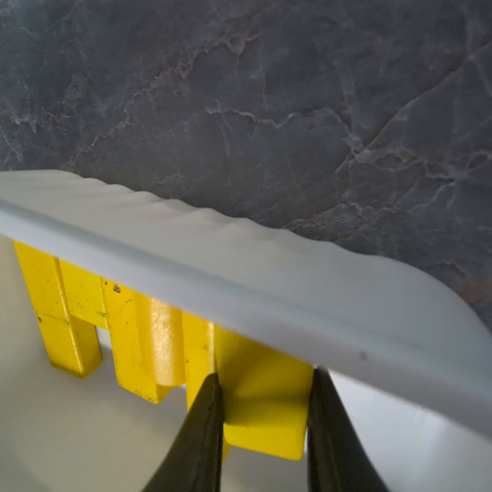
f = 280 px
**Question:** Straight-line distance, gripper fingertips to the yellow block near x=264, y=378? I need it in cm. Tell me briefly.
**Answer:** approx 1.5 cm

